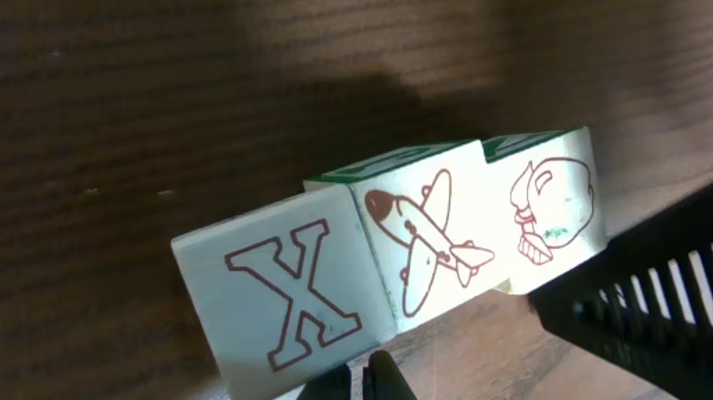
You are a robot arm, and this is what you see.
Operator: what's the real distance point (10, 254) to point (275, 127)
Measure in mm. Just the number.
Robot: 57
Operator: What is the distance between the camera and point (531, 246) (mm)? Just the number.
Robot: 96
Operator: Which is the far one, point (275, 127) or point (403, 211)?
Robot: point (275, 127)
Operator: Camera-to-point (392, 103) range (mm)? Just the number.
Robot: 115
